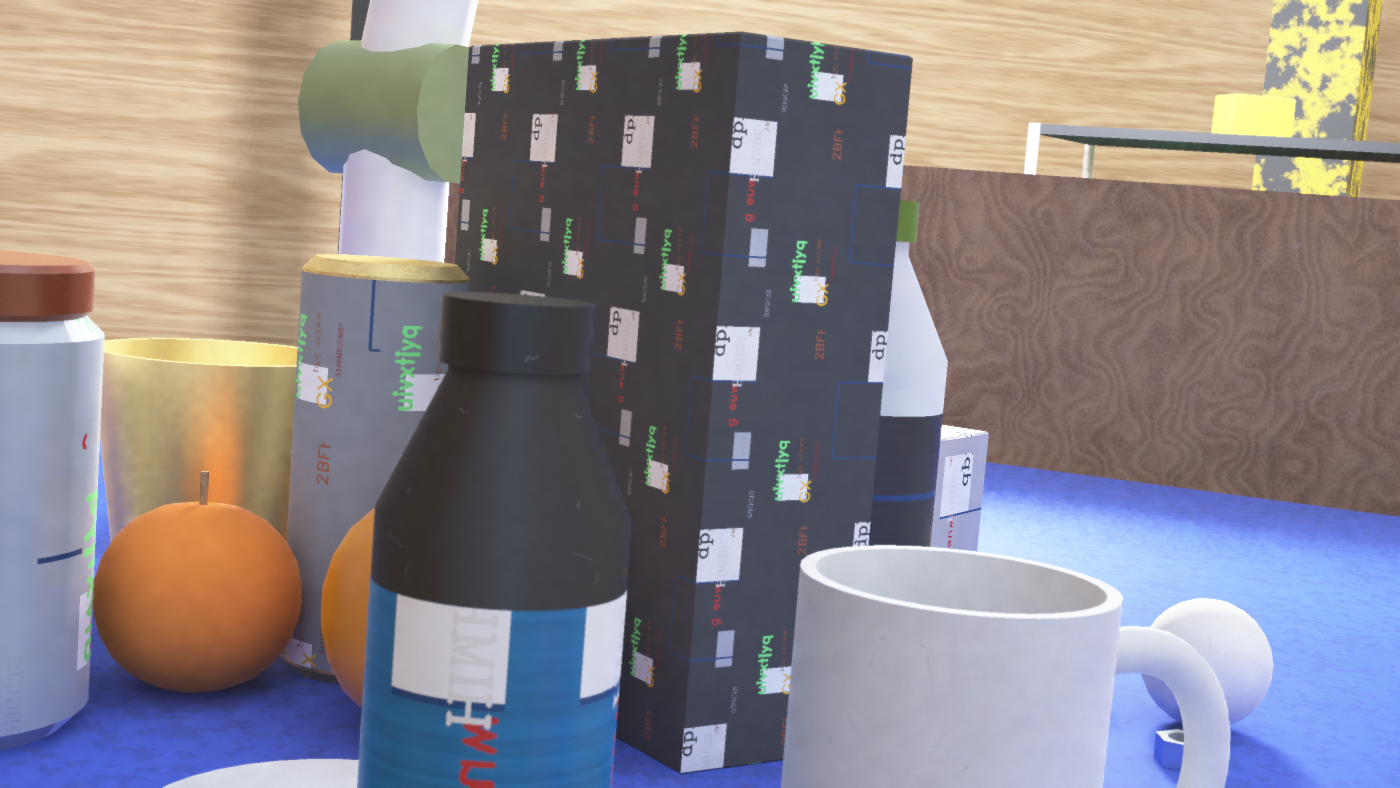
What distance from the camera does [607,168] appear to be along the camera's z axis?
1.778 feet

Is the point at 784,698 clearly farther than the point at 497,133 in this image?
No

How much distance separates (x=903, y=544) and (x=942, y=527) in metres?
0.170

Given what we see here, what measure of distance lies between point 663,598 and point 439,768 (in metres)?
0.181

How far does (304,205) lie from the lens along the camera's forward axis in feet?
11.068

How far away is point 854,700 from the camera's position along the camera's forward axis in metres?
0.348

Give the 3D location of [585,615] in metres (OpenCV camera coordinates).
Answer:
(-0.022, 0.042, 0.343)

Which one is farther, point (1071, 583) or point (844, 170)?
point (844, 170)

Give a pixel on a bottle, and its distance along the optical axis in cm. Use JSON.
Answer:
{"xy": [498, 566], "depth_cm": 33.4}

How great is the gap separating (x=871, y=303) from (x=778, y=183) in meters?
0.049

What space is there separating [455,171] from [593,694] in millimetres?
563

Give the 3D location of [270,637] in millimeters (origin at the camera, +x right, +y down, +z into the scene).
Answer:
(-129, 73, 538)

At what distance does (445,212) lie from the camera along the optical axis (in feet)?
2.941

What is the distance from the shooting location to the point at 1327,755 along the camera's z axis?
1.903 feet

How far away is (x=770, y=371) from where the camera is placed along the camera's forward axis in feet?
1.660

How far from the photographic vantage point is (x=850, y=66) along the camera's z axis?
0.507m

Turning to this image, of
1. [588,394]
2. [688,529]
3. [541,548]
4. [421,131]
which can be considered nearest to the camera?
[541,548]

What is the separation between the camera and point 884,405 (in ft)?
1.839
